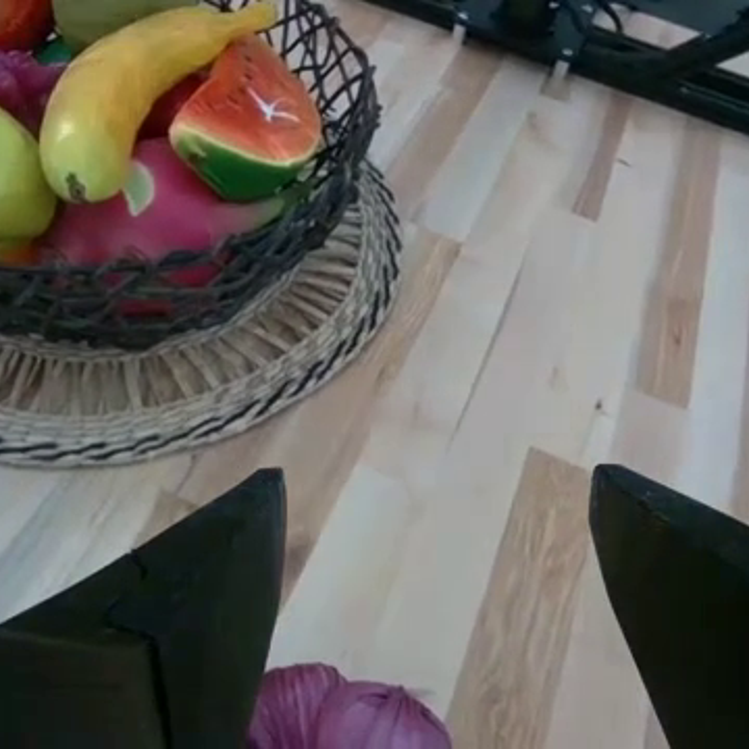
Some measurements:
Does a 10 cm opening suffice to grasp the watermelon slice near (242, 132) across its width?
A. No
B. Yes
B.
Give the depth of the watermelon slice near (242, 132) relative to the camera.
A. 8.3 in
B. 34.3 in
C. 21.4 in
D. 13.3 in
D.
